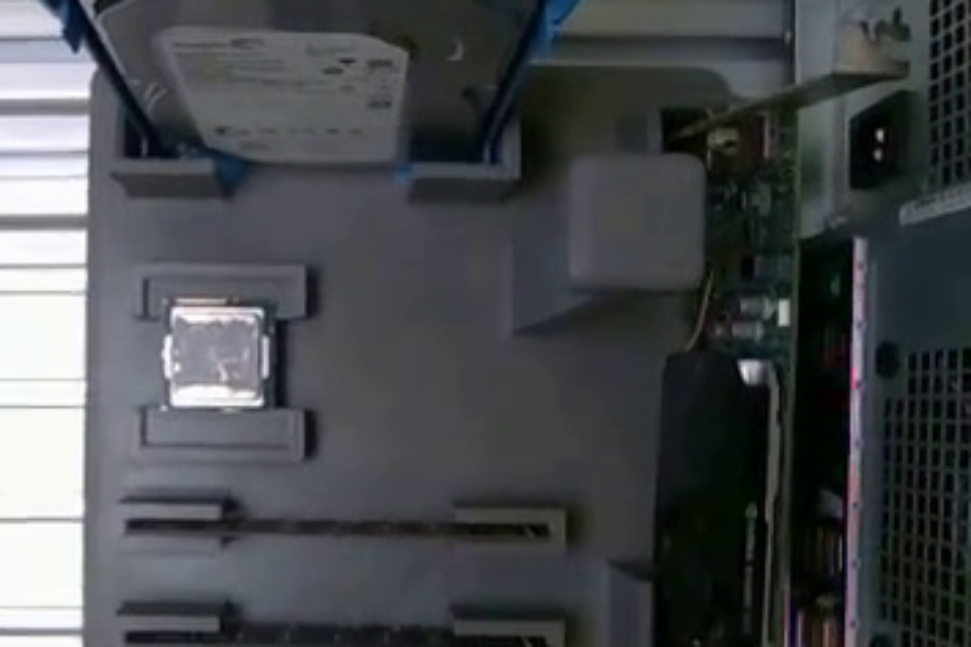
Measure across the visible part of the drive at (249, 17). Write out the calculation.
Actual span ≈ 11.2 cm
Opposite edges: (50, 10), (554, 30)
Span in pixels = √((554 − 50)² + (30 − 10)²) = 504 px
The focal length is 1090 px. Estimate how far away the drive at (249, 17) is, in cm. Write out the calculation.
Distance = focal length × actual span / span in pixels = 1090 × 11.2 / 504 = 24.2 cm
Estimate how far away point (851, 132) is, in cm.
34.4
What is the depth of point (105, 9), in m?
0.232
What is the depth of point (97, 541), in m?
0.363
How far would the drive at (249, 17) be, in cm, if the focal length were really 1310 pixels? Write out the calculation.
Distance = focal length × actual span / span in pixels = 1310 × 11.2 / 504 = 29.1 cm
